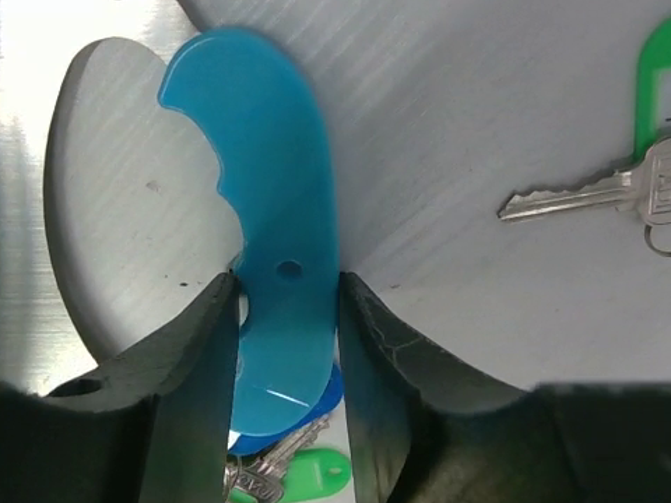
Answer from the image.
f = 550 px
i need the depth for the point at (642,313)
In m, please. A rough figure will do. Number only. 0.16
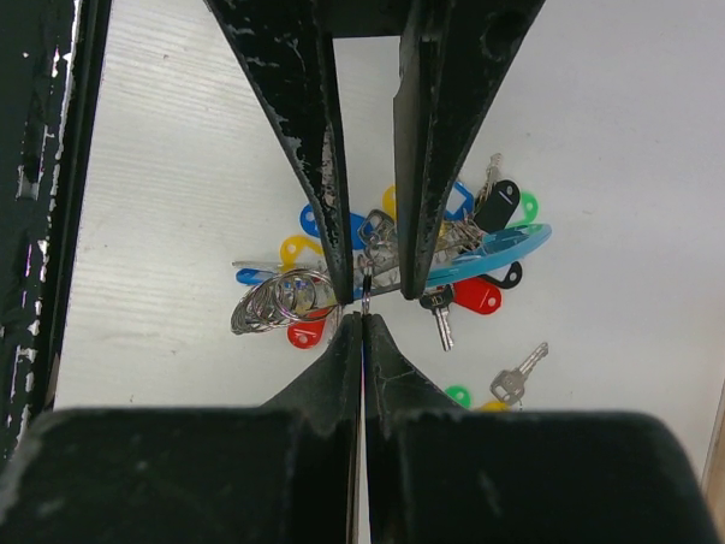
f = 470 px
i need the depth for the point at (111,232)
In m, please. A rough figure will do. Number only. 0.28
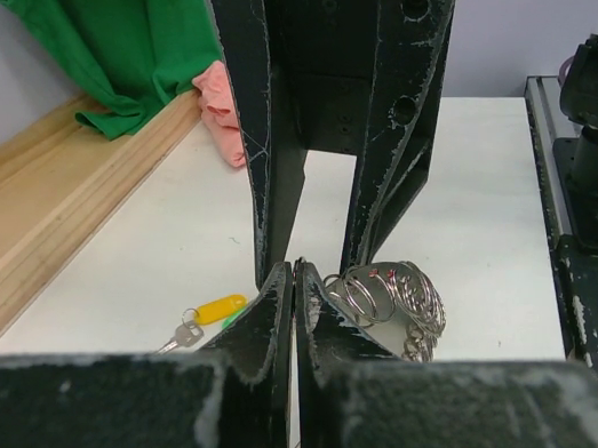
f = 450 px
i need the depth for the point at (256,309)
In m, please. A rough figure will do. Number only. 0.10
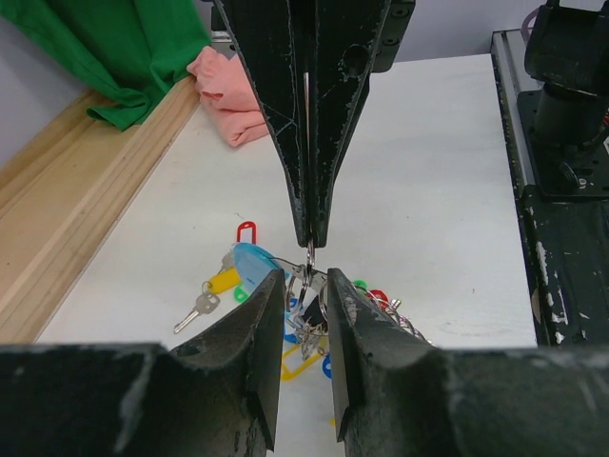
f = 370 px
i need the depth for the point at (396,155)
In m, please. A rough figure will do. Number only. 0.47
